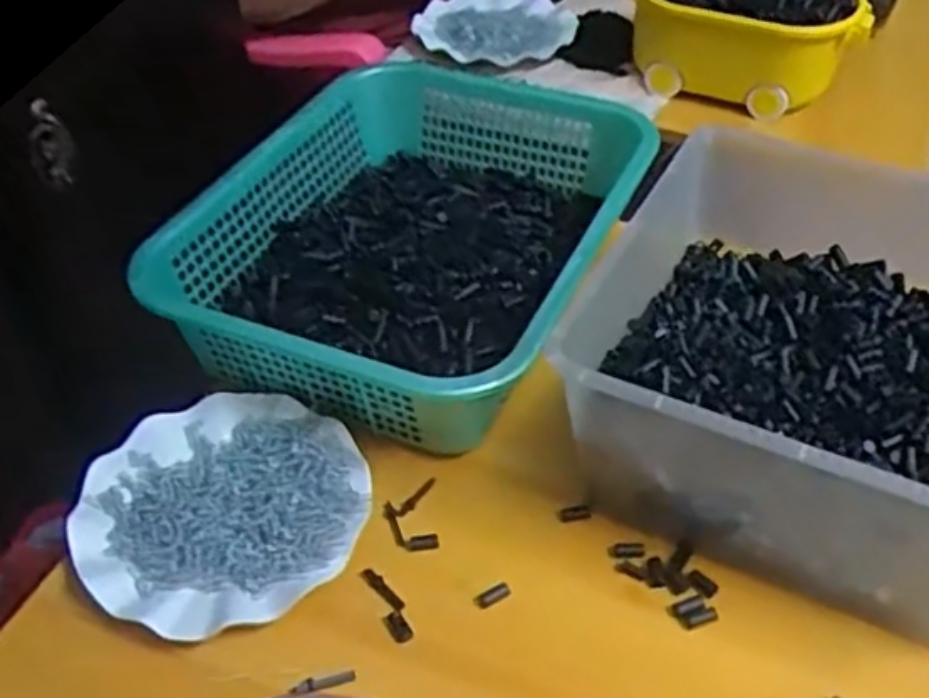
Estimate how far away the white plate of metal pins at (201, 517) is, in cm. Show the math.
Opposite edges: (68, 515), (369, 515)
Actual span: about 19.5 cm
Span in pixels = 369 - 68 = 301 px
Focal length: about 960 px
Distance = focal length * actual span / span in pixels = 960 * 19.5 / 301 = 62.2 cm
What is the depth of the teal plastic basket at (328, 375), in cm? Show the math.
Opposite edges: (129, 285), (658, 133)
Actual span: about 44.0 cm
Span in pixels = sqrt((658 - 129)^2 + (285 - 133)^2) = 550 px
Distance = focal length * actual span / span in pixels = 960 * 44.0 / 550 = 76.8 cm
